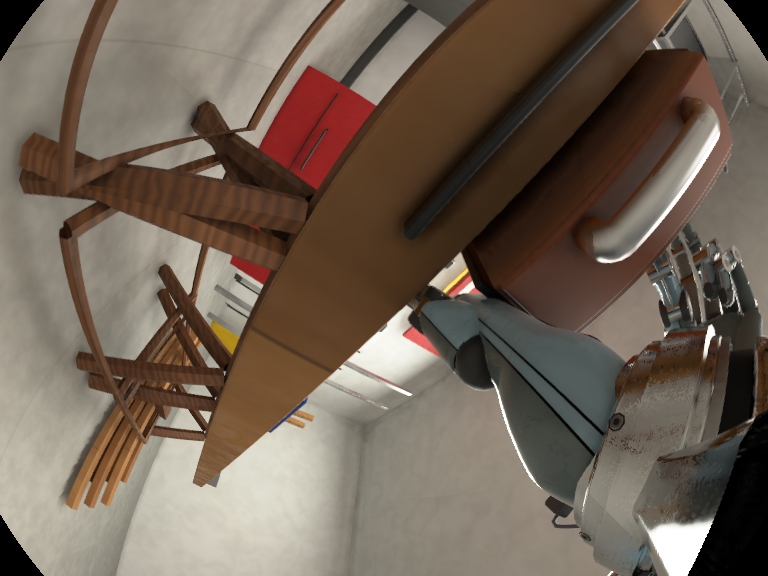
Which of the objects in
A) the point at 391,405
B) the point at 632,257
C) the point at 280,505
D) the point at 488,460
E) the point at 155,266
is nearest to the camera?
the point at 632,257

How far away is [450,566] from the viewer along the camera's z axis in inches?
85.68

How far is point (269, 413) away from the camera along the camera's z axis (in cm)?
24.1

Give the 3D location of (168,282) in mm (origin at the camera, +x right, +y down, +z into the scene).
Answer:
(-1318, -34, 1275)

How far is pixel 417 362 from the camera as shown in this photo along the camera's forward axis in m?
4.768

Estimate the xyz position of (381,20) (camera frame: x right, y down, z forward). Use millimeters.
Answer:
(-24, -2532, 1641)

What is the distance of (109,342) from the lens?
0.956m

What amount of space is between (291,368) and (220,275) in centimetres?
339.2

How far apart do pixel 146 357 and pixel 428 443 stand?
4545mm

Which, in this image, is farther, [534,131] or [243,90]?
[243,90]

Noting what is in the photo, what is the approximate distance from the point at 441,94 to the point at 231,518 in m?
5.788

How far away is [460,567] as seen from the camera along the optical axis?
6.797 feet

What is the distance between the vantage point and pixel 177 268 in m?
1.595

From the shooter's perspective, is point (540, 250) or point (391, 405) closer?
point (540, 250)

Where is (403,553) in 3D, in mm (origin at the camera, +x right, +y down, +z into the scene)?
(319, 4350, 2857)

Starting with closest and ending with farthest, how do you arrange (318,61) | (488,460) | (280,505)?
(318,61) < (488,460) < (280,505)

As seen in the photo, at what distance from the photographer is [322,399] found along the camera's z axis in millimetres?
5741

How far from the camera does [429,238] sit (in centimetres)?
12.6

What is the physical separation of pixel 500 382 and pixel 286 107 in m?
2.168

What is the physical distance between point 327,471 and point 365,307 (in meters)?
6.349

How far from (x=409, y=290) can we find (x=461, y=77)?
0.353 feet

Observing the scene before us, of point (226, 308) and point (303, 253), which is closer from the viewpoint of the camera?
point (303, 253)

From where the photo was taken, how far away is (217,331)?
3.845 metres
